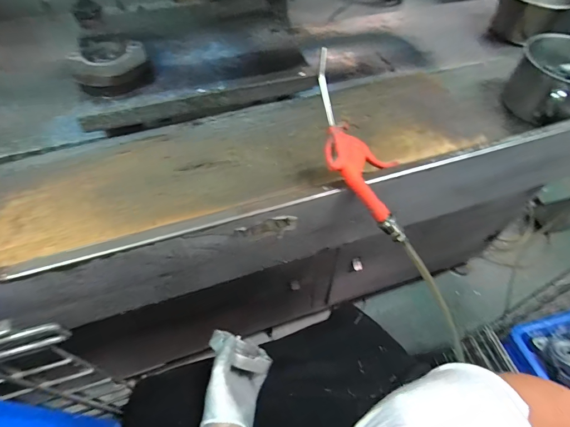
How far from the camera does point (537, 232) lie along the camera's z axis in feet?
4.581

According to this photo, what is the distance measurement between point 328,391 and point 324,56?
1.600 feet

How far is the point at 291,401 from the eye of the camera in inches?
21.58

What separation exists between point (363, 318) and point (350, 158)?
0.387 metres

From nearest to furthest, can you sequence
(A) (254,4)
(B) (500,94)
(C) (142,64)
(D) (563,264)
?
(C) (142,64) < (B) (500,94) < (A) (254,4) < (D) (563,264)

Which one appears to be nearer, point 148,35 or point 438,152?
point 438,152

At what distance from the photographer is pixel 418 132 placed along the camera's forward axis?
1.639 ft

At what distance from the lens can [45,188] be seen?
46.2cm

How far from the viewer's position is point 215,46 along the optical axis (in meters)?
0.586

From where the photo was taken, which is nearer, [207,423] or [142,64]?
[207,423]

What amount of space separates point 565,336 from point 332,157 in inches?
29.15

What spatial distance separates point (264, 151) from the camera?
0.490m

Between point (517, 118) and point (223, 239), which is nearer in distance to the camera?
point (223, 239)

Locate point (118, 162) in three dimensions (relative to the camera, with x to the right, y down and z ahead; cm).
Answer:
(-23.0, -7.2, 48.4)

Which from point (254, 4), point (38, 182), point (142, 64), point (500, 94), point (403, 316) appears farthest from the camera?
point (403, 316)

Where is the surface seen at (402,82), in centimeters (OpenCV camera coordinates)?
(18.7, -20.8, 53.3)

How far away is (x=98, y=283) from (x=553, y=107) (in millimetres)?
674

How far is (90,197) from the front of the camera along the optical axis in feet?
1.491

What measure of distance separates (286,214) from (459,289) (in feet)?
3.878

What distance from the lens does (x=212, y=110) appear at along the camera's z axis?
1.735 ft

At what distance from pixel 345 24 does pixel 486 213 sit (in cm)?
68.5

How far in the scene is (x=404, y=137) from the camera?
495mm

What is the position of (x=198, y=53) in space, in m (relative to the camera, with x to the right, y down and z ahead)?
(-0.143, -0.267, 0.573)
